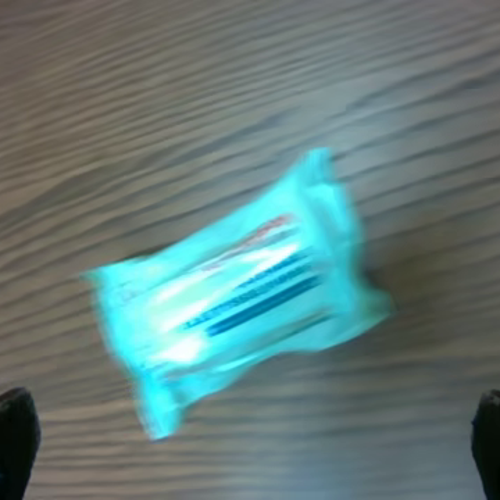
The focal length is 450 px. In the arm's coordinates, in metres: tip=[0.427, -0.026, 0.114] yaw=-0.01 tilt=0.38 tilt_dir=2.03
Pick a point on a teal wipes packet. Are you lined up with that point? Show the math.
Teal wipes packet: pixel (249, 293)
Spot straight below the gripper: (291, 317)
Error right in the image ≈ -0.017 m
Error up in the image ≈ 0.010 m
Image right, in the arm's axes = (cos(yaw), sin(yaw)) = (cos(-0.01), sin(-0.01)) = (1.000, -0.010)
Image up, in the arm's axes = (-sin(yaw), cos(yaw)) = (0.010, 1.000)
Move = error right · image right + error up · image up = -0.017 · (1.000, -0.010) + 0.010 · (0.010, 1.000) = (-0.017, 0.010) m
New position = tip + move = (0.427, -0.026) + (-0.017, 0.010) = (0.410, -0.016) m
Distance to move = √((-0.017)² + 0.010²) = 0.01972 m
Lined up (within 0.02 m)? 0.01972 < 0.02, so yes
